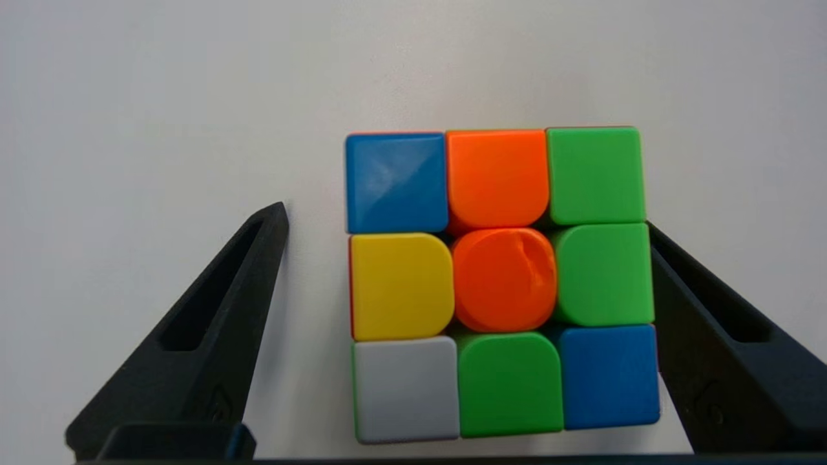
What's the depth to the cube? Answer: about 7.4 cm
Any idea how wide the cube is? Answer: about 1.9 cm
